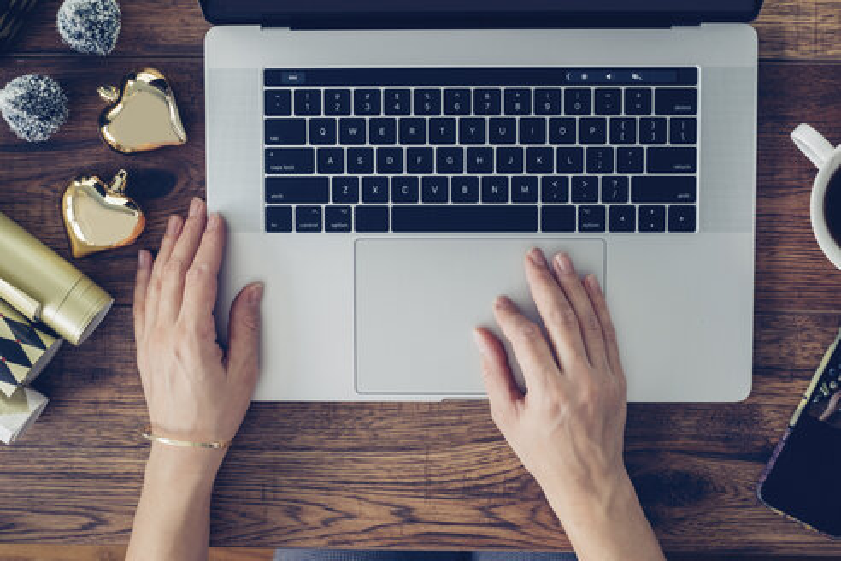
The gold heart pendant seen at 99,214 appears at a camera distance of 25.5 inches.
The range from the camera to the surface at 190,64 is 26.1 inches.
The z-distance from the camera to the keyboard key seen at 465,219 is 24.8 inches.
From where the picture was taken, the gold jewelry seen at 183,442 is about 25.7 inches away.
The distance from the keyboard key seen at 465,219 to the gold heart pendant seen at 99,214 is 9.3 inches.
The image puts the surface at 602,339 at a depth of 25.2 inches.
